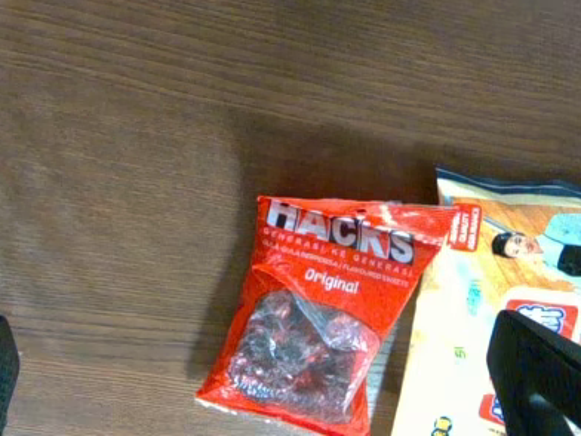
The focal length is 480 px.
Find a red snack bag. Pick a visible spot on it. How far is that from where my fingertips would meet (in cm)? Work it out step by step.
Where the fingertips would meet: pixel (252, 340), depth ≈ 9.5 cm
Red snack bag: pixel (346, 251), depth ≈ 27.6 cm
Forward = object depth − fingertip depth = 27.6 − 9.5 = 18.1 cm
Right of the fingertips ≈ 5.2 cm
Down from the fingertips ≈ 1.3 cm
Distance = √(forward² + right² + down²) = √(18.1² + 5.2² + 1.3²) = 18.9 cm
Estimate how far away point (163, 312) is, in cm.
30.4
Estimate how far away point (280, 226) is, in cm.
27.8
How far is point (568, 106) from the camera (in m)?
0.307
